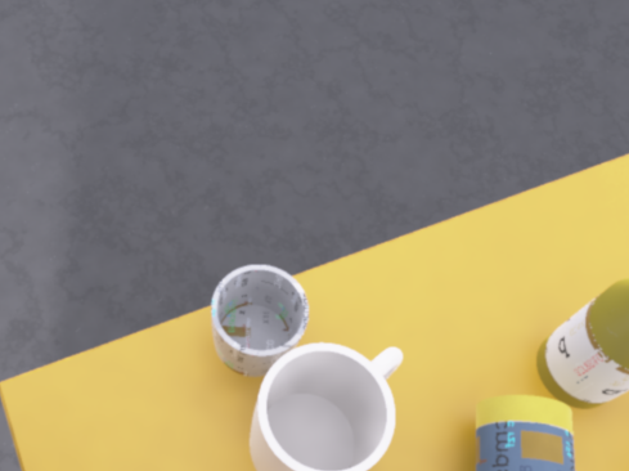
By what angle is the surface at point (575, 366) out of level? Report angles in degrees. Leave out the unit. 90
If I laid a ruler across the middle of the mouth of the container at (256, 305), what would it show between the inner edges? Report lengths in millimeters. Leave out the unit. 51
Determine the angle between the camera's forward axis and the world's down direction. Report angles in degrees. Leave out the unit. 30
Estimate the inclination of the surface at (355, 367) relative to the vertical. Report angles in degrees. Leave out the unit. 2
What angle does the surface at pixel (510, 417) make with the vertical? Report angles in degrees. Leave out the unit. 52
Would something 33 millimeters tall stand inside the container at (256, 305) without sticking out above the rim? Yes.
